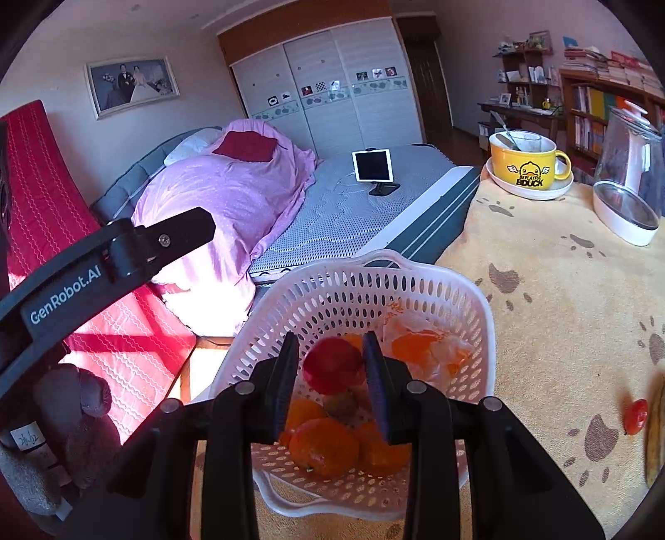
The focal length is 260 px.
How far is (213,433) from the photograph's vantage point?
0.181 feet

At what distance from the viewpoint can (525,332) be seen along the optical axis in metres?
0.179

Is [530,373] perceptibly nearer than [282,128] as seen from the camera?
Yes

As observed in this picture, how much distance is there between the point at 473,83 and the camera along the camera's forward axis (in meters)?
2.502

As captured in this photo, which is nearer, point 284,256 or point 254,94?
point 284,256

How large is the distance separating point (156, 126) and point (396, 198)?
83.94 inches

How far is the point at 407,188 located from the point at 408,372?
1311 mm

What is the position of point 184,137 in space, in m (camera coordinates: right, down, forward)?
(-1.260, -1.181, 1.722)

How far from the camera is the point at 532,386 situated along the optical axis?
14.2cm

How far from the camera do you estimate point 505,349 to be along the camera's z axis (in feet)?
0.579

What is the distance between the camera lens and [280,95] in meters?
2.876

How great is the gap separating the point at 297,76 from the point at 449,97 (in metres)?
3.057

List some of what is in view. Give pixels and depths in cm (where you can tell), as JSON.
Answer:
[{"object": "yellow duck mug", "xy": [524, 166], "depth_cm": 29.2}, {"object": "yellow paw-print tablecloth", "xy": [561, 312]}, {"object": "small red tomato", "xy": [636, 416]}, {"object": "banana", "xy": [655, 440]}, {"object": "brown kiwi-like fruit", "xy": [342, 408], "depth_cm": 16.2}, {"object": "white lattice basket", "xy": [374, 260], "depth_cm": 19.6}]

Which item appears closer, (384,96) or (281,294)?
(281,294)

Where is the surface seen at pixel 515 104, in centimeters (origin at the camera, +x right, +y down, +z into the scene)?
(171.9, -156.4, 149.7)

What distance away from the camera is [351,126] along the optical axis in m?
3.061

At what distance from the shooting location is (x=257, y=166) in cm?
137.6

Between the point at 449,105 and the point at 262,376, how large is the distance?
5.560 meters
